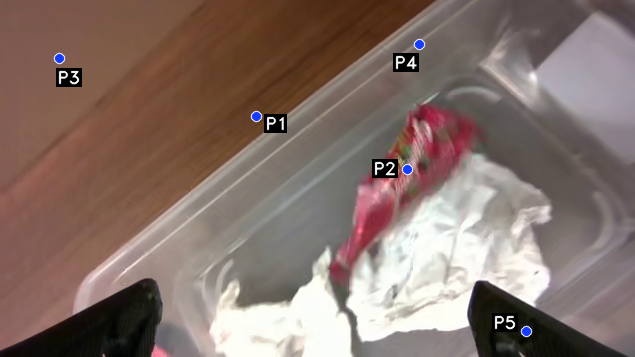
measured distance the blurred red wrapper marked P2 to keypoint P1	15 centimetres
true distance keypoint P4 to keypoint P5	15 centimetres
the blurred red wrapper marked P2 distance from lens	20 centimetres
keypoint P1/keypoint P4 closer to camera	keypoint P4
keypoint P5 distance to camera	7 centimetres
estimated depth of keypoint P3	35 centimetres
